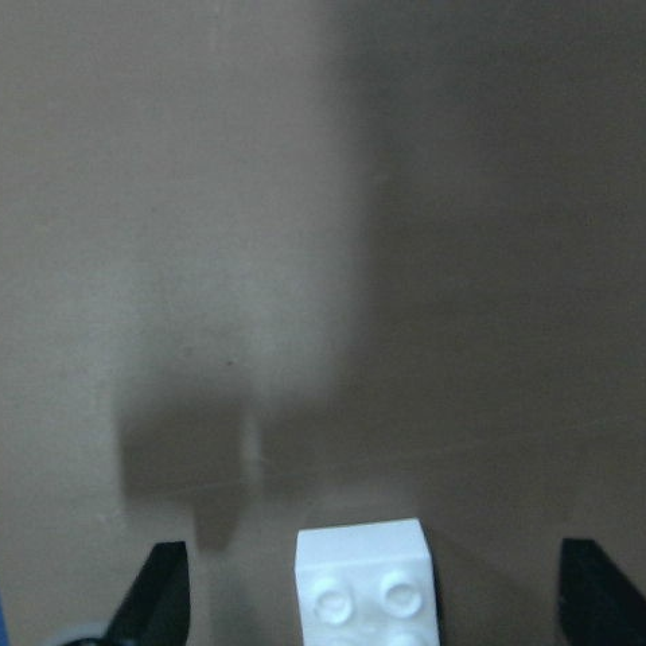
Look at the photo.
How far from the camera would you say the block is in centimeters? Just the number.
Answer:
16
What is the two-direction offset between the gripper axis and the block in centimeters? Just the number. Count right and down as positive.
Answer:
(0, 1)
